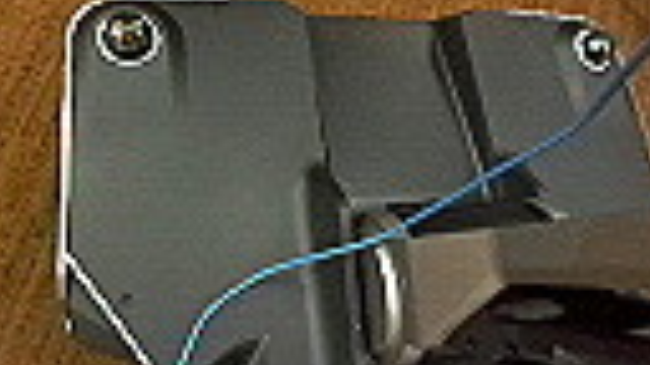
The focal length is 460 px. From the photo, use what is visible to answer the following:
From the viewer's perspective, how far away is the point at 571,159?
0.532m

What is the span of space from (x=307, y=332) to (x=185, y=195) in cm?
15.2

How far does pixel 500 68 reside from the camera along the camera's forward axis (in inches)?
20.81

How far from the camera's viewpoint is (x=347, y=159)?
466 mm

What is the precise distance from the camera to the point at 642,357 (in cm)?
21.7

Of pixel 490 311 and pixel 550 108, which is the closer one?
pixel 490 311

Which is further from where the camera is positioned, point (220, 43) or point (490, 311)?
point (220, 43)

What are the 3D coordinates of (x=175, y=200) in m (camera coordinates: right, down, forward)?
(-0.126, 0.015, 0.391)

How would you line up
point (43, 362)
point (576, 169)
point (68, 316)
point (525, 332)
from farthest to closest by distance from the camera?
point (43, 362) > point (576, 169) > point (68, 316) > point (525, 332)

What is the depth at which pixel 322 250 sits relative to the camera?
0.396m

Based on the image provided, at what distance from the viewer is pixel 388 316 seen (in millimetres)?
349

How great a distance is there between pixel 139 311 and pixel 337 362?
0.159m

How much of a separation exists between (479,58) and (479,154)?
0.112 meters

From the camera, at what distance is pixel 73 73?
1.302 ft

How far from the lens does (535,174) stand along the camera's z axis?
1.681 ft

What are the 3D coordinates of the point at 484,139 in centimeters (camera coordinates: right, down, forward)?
(17.7, -4.8, 50.8)

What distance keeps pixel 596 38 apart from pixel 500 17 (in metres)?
0.132
